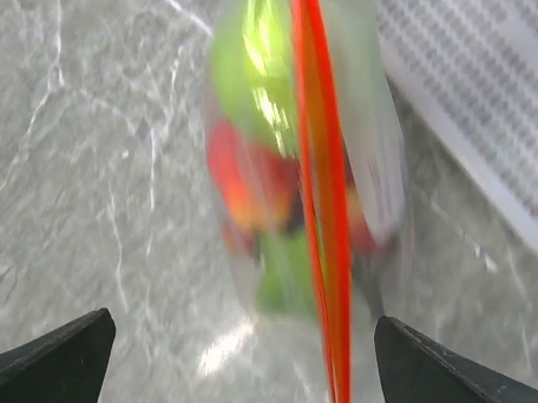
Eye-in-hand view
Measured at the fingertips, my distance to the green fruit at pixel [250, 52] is 0.110 m.
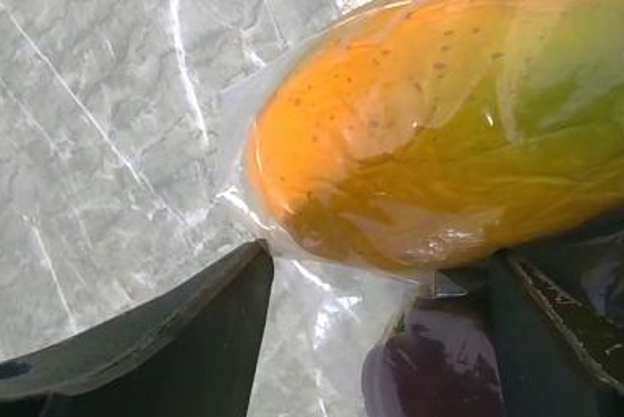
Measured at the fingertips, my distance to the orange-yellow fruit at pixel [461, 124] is 0.044 m.
